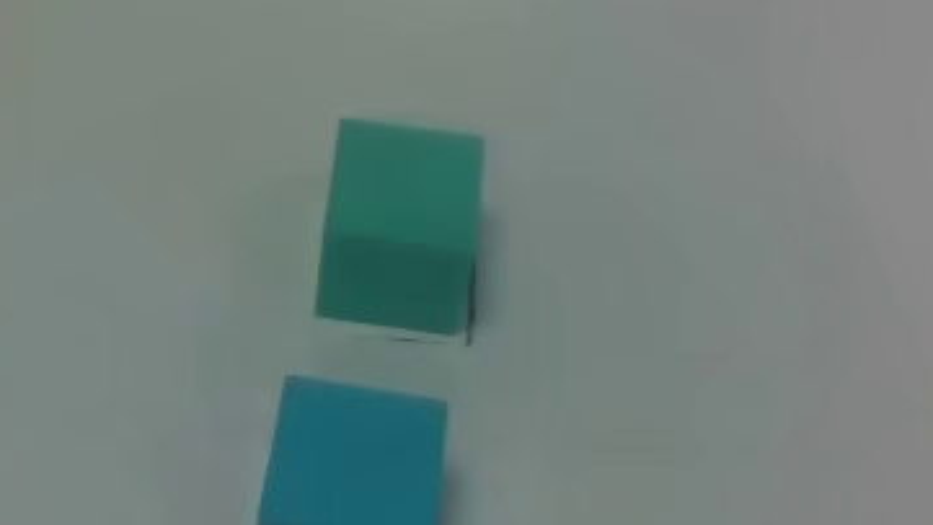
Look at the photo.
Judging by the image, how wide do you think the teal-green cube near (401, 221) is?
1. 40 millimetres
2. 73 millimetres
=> 1.
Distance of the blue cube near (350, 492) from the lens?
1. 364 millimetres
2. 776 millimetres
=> 1.
